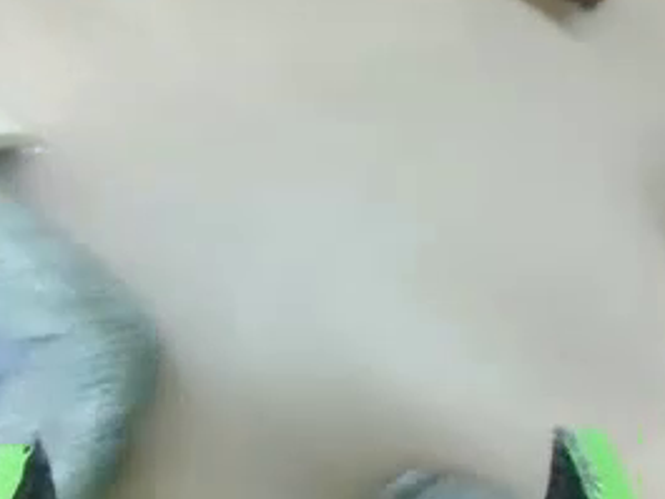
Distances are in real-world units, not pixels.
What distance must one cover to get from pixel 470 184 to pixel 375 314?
57 mm

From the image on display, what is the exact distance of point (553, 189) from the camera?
0.322 meters

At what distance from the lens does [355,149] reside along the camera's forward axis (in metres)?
0.314

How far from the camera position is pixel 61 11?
0.305 metres

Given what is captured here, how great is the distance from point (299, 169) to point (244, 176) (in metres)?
0.019

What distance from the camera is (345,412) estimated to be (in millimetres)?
305

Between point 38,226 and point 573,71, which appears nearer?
point 38,226

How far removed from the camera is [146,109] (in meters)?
0.306

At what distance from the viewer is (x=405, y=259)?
12.29 inches

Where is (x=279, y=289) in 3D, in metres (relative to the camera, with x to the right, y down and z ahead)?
(-0.018, 0.014, 0.306)

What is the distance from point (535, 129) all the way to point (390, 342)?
3.67 inches

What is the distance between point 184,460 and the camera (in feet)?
0.974

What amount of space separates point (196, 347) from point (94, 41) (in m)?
0.112

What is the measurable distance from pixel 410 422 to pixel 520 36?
0.476ft

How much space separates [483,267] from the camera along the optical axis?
315 mm

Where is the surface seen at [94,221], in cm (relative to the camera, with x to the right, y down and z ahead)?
(-8.0, -0.9, 30.0)

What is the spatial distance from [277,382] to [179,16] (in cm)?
13.2

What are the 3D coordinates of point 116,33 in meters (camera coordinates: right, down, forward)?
(-0.075, -0.075, 0.307)

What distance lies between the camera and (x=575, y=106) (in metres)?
0.326
